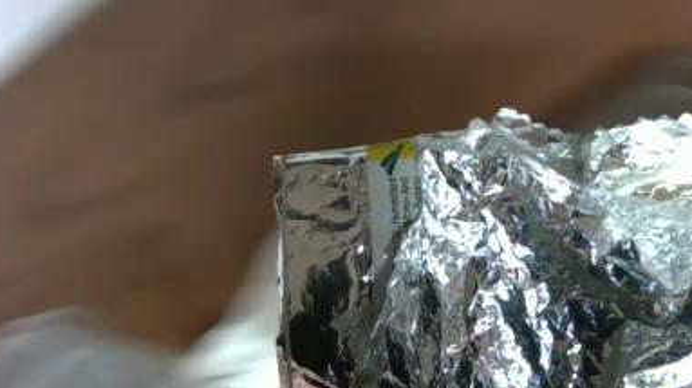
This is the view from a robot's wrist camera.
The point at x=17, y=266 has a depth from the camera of 14.2 inches.
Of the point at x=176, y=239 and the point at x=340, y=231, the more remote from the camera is the point at x=176, y=239.
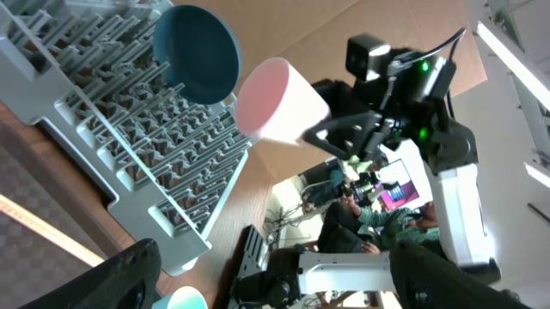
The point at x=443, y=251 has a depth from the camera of 17.8 inches.
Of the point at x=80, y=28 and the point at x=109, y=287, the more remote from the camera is the point at x=80, y=28.
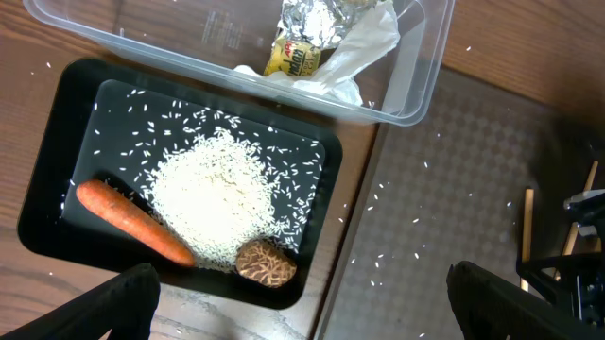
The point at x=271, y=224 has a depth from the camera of 13.4 inches.
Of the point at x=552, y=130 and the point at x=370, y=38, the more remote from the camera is the point at x=552, y=130.
